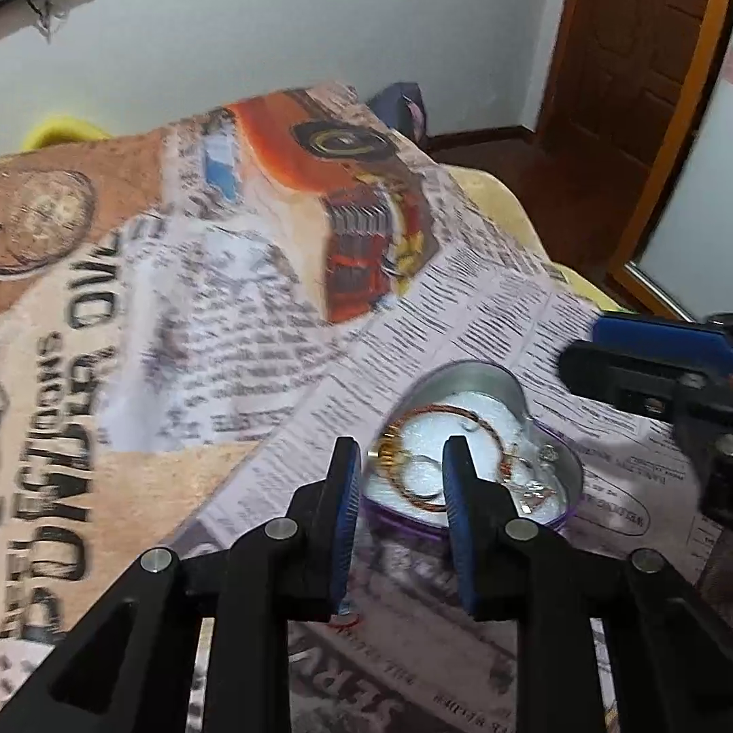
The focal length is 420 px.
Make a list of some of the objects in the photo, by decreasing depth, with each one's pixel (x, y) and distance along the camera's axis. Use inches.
1. dark blue bag: [400, 106]; 48.7 in
2. yellow cloth: [489, 194]; 19.3 in
3. heart-shaped metal tin: [492, 381]; 8.5 in

